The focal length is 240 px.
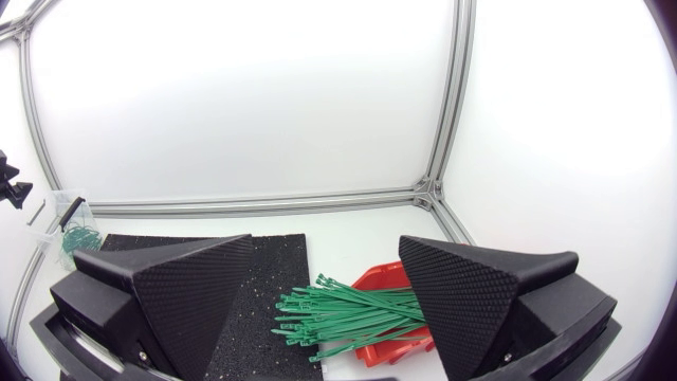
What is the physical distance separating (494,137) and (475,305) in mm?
494

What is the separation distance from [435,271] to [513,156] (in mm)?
444

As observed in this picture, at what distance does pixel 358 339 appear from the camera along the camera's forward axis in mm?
290

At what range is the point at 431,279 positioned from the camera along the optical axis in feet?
0.247

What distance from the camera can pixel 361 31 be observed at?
43.8 cm

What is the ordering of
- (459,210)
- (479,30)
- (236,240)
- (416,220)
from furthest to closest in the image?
1. (416,220)
2. (459,210)
3. (479,30)
4. (236,240)

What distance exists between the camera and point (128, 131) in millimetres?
461

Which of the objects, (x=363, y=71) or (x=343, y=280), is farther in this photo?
(x=363, y=71)

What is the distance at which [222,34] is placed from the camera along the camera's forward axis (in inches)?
15.62

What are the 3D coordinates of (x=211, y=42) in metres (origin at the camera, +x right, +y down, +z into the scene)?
(-0.245, -0.283, 0.401)

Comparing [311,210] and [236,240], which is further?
[311,210]

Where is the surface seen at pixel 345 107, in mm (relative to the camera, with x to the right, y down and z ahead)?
(39, -162, 533)

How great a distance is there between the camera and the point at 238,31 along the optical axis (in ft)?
1.313

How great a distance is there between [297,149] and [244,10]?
348 millimetres

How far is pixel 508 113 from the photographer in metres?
0.365

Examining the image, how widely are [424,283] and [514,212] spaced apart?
1.447 ft

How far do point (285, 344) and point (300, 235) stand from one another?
0.260 m

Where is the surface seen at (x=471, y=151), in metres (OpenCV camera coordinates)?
(0.341, -0.064, 0.501)

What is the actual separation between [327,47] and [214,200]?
1.568 ft

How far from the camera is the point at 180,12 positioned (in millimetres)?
343

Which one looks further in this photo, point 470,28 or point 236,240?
point 470,28

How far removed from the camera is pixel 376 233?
0.573 metres

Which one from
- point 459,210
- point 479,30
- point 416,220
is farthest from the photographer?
point 416,220
